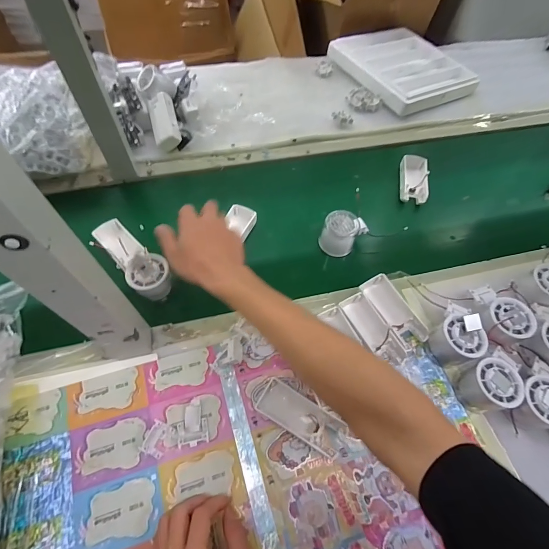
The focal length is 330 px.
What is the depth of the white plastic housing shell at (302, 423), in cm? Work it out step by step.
Endpoints: (258, 389), (342, 445)
Physical size ≈ 12.5 cm
Size in the image = √((342 − 258)² + (445 − 389)²) = 101 px
Distance = focal length × physical size / size in the image = 330 × 12.5 / 101 = 40.8 cm
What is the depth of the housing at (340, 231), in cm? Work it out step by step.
Endpoints: (354, 214), (322, 252)
Physical size ≈ 8.2 cm
Size in the image = √((354 − 322)² + (252 − 214)²) = 50 px
Distance = focal length × physical size / size in the image = 330 × 8.2 / 50 = 54.1 cm
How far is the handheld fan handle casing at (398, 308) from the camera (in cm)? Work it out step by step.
Endpoints: (370, 278), (421, 343)
Physical size ≈ 11.9 cm
Size in the image = √((421 − 370)² + (343 − 278)²) = 83 px
Distance = focal length × physical size / size in the image = 330 × 11.9 / 83 = 47.3 cm
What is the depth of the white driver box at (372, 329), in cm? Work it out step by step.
Endpoints: (350, 297), (396, 364)
Physical size ≈ 11.5 cm
Size in the image = √((396 − 350)² + (364 − 297)²) = 81 px
Distance = focal length × physical size / size in the image = 330 × 11.5 / 81 = 46.9 cm
